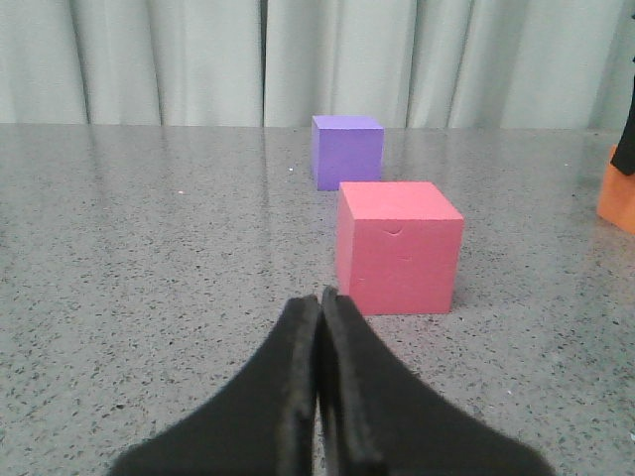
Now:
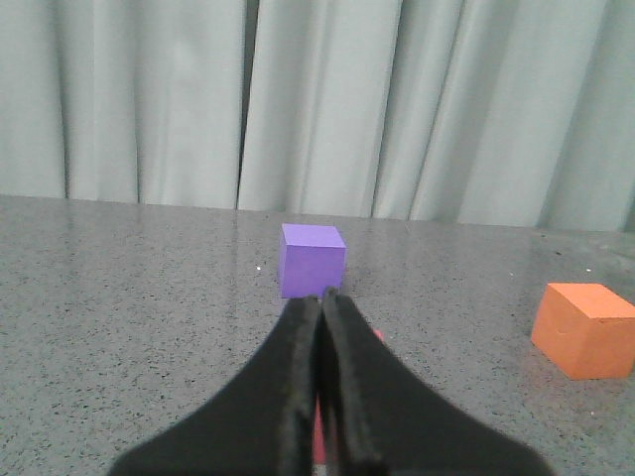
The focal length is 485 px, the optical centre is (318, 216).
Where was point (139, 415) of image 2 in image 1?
[174, 282]
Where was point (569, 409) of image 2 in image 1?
out of view
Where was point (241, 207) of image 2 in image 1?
[268, 124]
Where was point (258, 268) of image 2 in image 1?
[290, 169]
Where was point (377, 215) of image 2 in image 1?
[412, 125]
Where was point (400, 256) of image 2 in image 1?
[441, 156]
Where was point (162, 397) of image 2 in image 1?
[197, 268]
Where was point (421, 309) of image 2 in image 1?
[470, 194]
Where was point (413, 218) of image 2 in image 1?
[452, 125]
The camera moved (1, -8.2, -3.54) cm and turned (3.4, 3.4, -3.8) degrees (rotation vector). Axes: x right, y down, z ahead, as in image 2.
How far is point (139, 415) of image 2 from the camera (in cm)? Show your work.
Same point in image 1: (174, 282)
Lens distortion: small
With the camera's turn undone = (174, 282) rotated by (-3.4, -3.4, 3.8) degrees = (135, 302)
Disparity in y = 302 - 415 = -113 px
Pixels from centre = 302 - 216 = 86 px
Depth = (focal length · move down - pixels from centre · move ahead) / disparity = (485 · (-8.2) - 86 · (-3.54)) / (-113) = (-3977 - (-304.44)) / (-113) = -3672.56 / (-113) = 32.5 cm
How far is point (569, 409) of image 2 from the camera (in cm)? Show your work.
Same point in image 1: out of view, so can't triangulate
Depth ≈ 38.5 cm
